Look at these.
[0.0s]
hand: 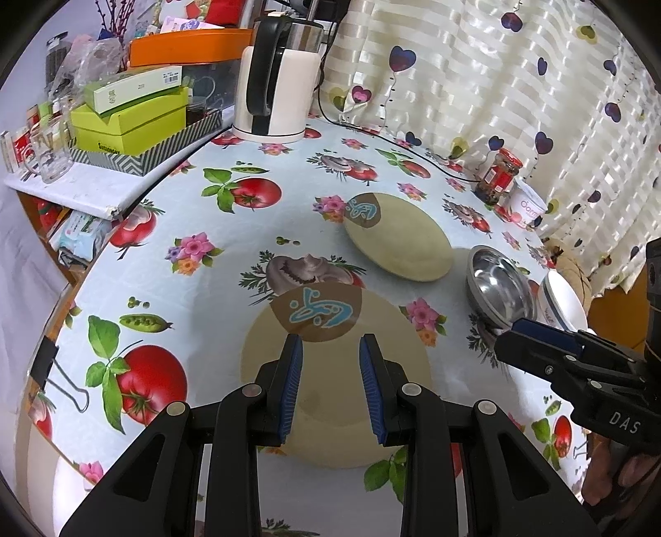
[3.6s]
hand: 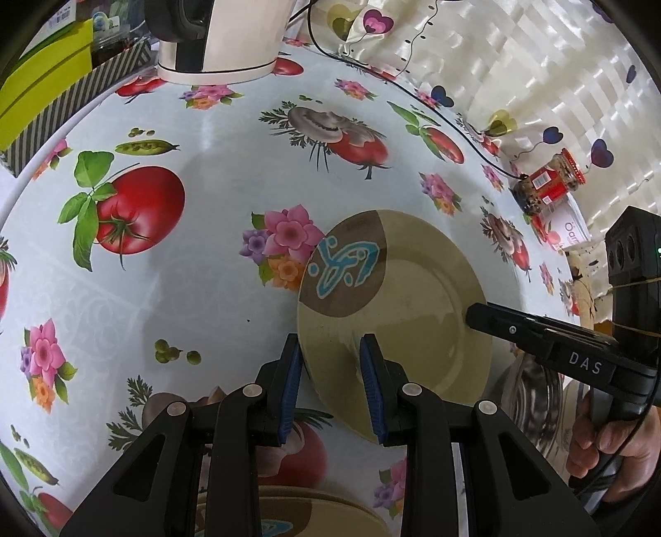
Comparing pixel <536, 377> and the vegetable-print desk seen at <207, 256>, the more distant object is pixel <536, 377>.
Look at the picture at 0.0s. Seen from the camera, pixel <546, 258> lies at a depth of 43 centimeters.
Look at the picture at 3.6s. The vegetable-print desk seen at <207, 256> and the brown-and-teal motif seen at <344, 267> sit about 8 centimeters from each other.
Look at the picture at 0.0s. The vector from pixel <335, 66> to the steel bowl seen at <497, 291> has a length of 53 centimeters.
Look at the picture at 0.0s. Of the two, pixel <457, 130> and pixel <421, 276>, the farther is pixel <457, 130>.
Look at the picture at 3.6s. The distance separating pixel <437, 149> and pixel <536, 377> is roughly 27 centimeters.
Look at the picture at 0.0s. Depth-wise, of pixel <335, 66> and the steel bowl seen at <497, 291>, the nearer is the steel bowl seen at <497, 291>.
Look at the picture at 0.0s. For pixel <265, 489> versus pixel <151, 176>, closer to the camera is pixel <265, 489>.
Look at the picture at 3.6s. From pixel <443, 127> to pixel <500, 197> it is 14 centimeters.
